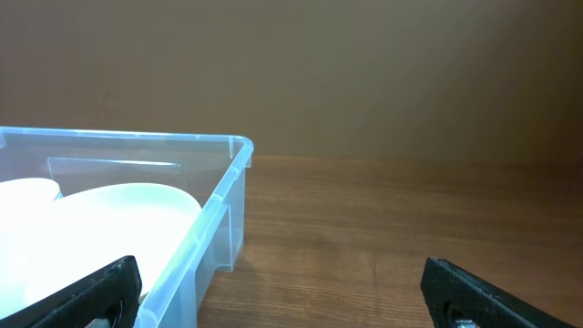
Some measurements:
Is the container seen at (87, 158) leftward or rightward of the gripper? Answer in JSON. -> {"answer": "left"}
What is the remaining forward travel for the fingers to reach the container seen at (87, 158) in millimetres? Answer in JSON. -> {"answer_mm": 279}
